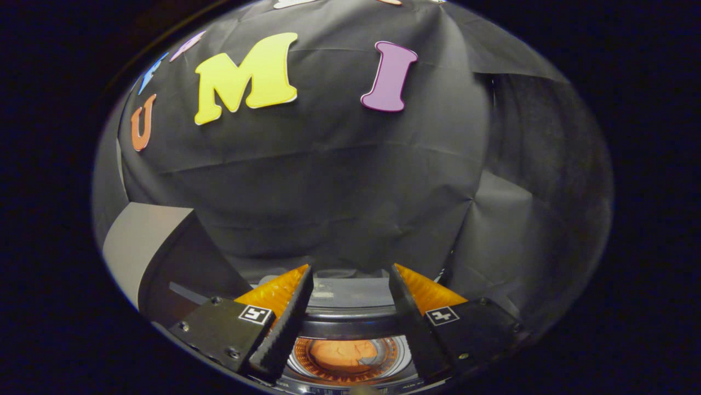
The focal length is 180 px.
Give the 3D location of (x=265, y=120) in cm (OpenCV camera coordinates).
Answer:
(-24.8, -25.2, 39.5)

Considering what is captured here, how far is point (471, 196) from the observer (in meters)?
0.496

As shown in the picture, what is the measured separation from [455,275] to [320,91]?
86.2 cm

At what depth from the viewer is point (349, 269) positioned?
879 mm

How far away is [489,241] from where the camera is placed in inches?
16.84

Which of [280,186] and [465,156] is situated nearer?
[465,156]

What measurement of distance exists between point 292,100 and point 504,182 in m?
0.655

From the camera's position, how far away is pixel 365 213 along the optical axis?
2.230 ft

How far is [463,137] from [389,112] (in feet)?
0.785

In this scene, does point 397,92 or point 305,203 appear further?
point 305,203

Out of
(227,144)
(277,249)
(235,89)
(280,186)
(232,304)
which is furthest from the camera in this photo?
(277,249)

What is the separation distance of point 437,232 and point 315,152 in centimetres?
53.3

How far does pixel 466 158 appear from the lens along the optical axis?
1.476ft

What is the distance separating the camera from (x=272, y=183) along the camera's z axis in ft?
1.719

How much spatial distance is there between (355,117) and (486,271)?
70.6cm

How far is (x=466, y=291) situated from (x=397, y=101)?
0.805 m

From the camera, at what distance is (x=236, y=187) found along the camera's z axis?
1.648 feet

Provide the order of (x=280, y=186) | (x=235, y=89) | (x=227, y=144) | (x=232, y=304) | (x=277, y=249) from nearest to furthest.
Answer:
(x=232, y=304)
(x=235, y=89)
(x=227, y=144)
(x=280, y=186)
(x=277, y=249)

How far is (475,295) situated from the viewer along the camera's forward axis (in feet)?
1.440

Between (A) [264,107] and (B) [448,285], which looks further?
(B) [448,285]

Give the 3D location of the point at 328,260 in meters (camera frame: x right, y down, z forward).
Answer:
(-0.136, 0.346, 0.829)

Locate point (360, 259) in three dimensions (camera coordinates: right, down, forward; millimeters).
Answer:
(25, 331, 816)

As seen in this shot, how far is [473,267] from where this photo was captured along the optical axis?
0.478 m
